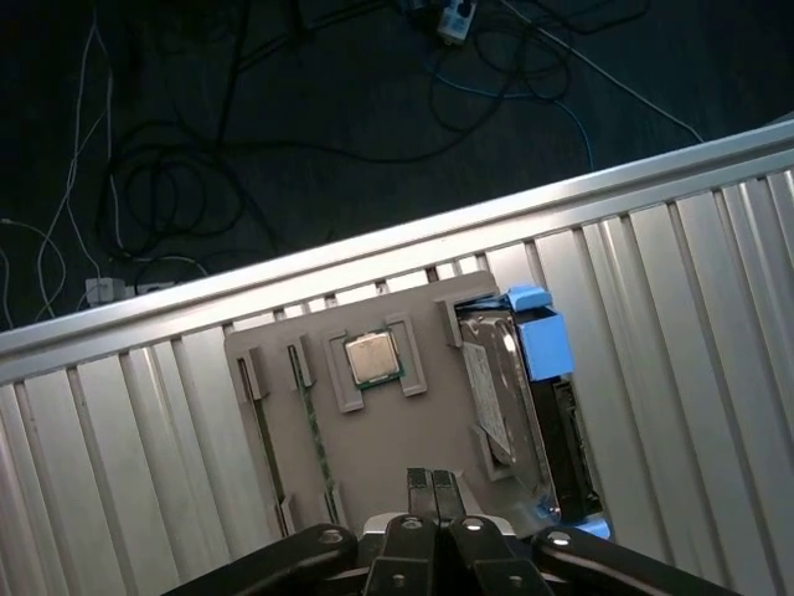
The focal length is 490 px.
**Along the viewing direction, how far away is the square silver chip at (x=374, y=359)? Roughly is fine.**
35 centimetres.

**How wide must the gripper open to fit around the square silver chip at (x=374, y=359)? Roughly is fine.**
3 centimetres.

